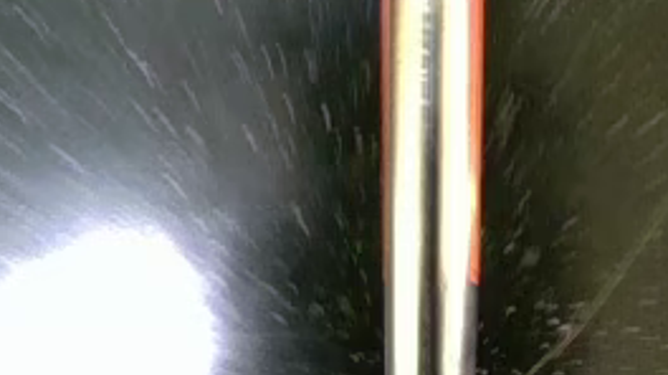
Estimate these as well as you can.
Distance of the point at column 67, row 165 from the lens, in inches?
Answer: about 4.4 inches
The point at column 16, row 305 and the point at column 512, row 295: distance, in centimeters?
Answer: about 6.7 centimeters
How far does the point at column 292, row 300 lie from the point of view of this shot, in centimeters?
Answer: about 11.3 centimeters
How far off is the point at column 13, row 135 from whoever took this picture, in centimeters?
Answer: about 11.2 centimeters
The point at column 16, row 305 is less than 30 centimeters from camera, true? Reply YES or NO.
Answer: YES
